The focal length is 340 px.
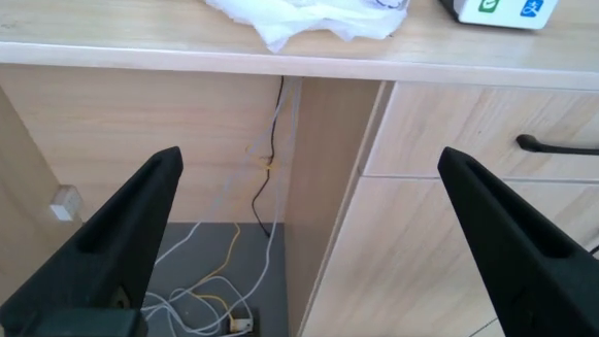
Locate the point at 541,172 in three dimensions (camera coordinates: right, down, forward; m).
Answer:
(0.310, 0.005, 0.445)

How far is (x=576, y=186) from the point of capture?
0.480 meters

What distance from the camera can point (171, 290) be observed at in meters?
1.084

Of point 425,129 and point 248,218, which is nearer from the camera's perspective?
point 425,129

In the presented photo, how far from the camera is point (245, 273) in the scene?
114.2cm

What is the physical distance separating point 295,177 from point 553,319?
89.5 cm

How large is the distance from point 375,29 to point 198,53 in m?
0.150

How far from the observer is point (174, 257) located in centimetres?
115.1

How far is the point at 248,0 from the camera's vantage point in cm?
25.3

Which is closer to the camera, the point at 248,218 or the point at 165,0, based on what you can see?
the point at 165,0

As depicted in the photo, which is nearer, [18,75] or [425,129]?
[425,129]

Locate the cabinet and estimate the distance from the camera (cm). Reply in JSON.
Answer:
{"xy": [402, 227], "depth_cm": 51.7}

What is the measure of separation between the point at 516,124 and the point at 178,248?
1085 mm

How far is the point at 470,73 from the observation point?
31.3cm

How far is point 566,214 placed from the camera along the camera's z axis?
1.778ft

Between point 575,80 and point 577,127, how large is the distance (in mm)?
75

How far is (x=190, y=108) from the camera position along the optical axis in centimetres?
89.2

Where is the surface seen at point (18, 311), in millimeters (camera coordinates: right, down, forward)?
(-54, 27, 63)
